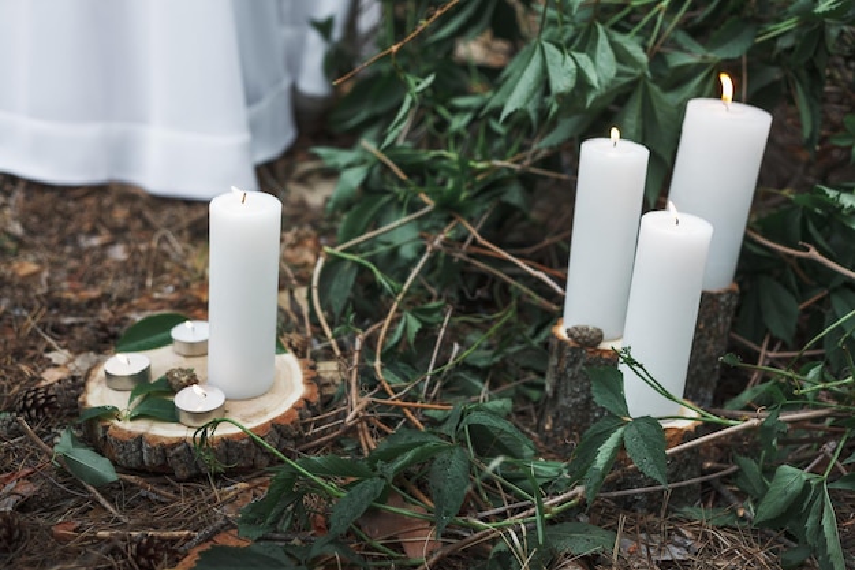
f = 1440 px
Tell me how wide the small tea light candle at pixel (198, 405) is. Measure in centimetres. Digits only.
3.9
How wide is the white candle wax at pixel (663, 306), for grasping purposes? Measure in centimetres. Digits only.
5.0
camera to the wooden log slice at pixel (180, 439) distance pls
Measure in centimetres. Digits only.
108.8
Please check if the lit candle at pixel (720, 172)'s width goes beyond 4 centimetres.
yes
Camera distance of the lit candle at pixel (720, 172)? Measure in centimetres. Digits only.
117.3
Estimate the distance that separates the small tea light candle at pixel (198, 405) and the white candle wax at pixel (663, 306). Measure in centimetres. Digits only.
36.0
